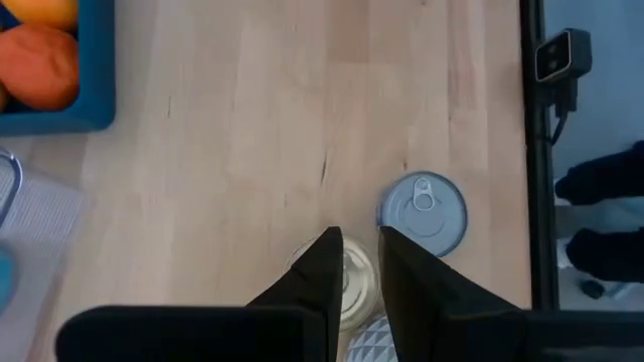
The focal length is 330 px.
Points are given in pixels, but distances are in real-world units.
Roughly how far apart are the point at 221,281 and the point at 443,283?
28.2 cm

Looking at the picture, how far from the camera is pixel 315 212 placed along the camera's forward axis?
1.093 ft

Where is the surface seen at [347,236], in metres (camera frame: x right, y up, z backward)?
(0.023, -0.053, -0.334)

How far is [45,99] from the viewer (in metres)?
0.284

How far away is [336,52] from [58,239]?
33.2cm

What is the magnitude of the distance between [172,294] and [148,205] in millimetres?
87

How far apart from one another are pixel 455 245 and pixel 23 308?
1.298 ft

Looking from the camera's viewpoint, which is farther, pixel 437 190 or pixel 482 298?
pixel 437 190

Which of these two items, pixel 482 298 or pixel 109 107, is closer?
pixel 482 298

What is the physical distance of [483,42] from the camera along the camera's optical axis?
0.394m

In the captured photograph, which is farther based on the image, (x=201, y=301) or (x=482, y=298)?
(x=201, y=301)

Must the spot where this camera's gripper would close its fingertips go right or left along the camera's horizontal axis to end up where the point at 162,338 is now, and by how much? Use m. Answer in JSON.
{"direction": "left", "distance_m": 0.029}

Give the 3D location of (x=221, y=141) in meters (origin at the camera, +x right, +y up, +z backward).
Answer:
(-0.105, 0.045, -0.331)

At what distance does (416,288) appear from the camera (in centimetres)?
6.9

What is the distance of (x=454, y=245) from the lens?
1.033 feet

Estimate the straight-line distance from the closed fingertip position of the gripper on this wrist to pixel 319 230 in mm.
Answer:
224

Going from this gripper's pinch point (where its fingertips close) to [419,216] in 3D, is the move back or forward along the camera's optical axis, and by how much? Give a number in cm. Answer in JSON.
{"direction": "forward", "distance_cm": 20.6}

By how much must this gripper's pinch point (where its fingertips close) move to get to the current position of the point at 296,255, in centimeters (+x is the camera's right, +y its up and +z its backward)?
(-3.8, -5.0, -21.2)

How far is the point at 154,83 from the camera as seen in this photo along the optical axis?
1.085 feet

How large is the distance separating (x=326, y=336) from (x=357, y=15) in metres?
0.387

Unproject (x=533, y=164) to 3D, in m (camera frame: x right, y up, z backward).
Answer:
(0.244, 0.025, -0.377)

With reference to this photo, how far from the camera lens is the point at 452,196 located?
32.3 centimetres

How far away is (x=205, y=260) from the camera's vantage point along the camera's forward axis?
312mm

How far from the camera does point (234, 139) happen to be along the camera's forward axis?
33.4 cm

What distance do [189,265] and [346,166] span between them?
18.4 cm
